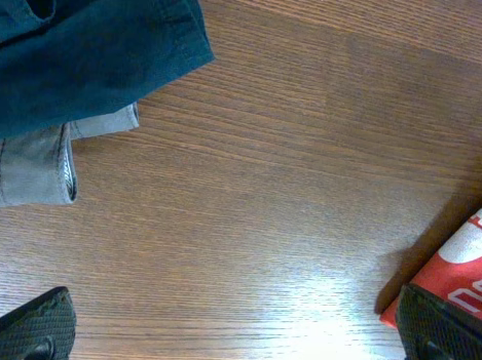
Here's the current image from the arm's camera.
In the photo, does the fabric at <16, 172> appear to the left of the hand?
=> Yes
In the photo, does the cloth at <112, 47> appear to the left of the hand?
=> Yes
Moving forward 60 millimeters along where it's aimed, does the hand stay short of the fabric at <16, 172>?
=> Yes
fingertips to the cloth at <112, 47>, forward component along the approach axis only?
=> 9.5 centimeters ahead.
